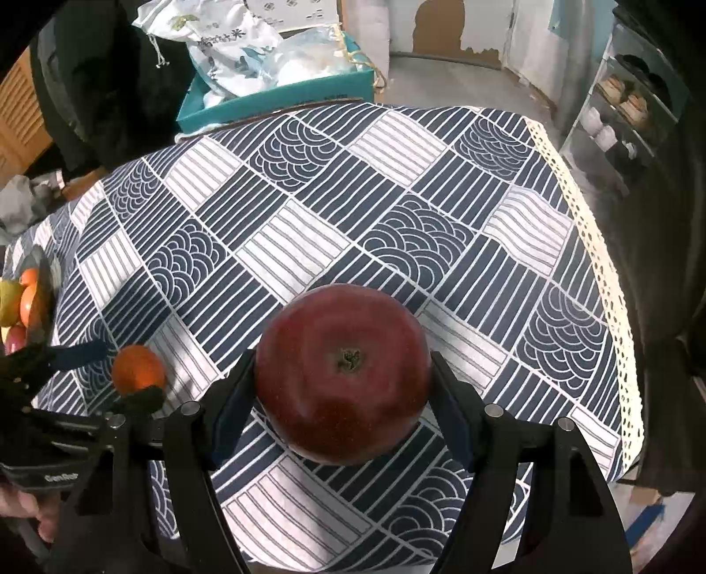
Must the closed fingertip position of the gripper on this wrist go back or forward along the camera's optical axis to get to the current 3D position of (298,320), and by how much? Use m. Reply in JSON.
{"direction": "back", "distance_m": 0.040}

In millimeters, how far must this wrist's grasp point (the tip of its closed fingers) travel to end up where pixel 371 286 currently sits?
79

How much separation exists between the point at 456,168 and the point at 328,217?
132mm

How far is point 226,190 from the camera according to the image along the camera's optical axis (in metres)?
0.243

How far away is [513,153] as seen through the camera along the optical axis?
0.219m

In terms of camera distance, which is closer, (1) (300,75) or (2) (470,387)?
(2) (470,387)

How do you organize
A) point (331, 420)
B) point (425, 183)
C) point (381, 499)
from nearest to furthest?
1. point (331, 420)
2. point (381, 499)
3. point (425, 183)

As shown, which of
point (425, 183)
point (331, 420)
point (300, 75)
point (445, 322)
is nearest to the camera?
point (331, 420)

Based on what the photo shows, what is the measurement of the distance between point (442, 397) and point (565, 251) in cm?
19.2

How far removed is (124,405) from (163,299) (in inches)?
4.68

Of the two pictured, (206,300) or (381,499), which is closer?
(381,499)

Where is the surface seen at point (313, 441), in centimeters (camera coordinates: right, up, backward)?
(-0.9, -5.0, -7.8)

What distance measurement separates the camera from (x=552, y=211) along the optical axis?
0.186 meters

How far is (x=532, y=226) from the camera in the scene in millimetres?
190

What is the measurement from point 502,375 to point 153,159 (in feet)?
1.380

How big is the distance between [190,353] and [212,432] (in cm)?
14.9

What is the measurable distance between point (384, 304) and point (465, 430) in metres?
0.049

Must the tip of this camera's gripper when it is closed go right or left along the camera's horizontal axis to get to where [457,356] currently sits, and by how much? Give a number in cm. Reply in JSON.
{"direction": "right", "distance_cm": 7.8}

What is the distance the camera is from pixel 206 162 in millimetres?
247

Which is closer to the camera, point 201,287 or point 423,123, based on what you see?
point 201,287

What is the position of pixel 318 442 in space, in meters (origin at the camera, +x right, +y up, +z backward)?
(-0.007, -0.050, -0.078)

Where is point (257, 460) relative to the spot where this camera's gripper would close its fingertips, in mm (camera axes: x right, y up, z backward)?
(-55, -76, -14)

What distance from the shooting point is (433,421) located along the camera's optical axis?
153 millimetres

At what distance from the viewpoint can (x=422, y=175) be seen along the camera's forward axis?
0.753 ft

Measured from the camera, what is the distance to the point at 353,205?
0.226 metres

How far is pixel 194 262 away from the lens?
0.717 ft

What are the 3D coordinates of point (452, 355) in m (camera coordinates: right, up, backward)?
(0.075, -0.047, -0.170)
